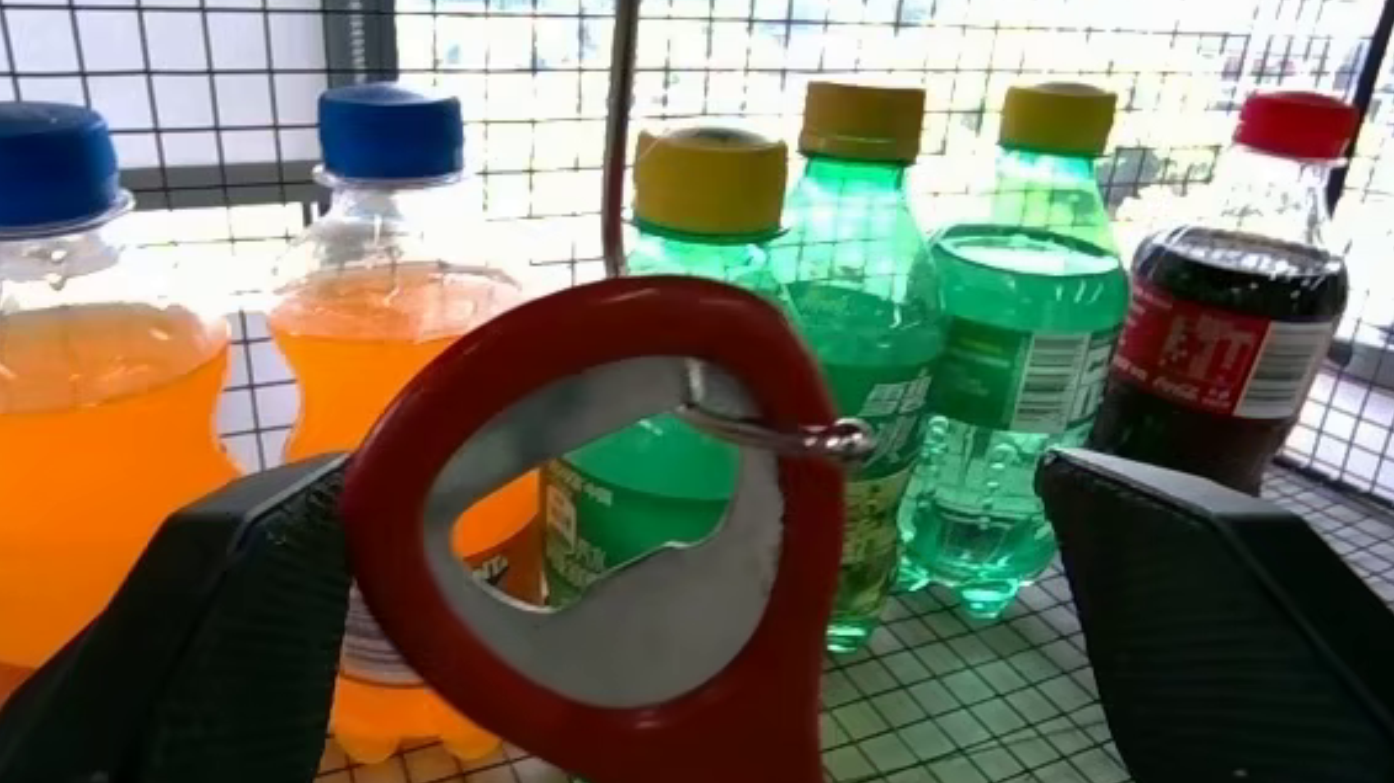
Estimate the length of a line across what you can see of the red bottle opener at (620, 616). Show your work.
Actual size ≈ 4.3 cm
Edge pixels: (381, 624), (826, 611)
Apparent size = √((826 - 381)² + (624 - 611)²) = 445 px
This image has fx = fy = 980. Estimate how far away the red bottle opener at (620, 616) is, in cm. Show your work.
Distance from the camera = focal length · actual size / apparent size = 980 · 4.3 / 445 = 9.5 cm
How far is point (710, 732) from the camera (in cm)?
9.8
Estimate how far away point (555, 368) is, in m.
0.085
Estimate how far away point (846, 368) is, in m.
0.240
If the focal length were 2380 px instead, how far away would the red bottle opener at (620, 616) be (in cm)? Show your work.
Distance from the camera = focal length · actual size / apparent size = 2380 · 4.3 / 445 = 23.0 cm
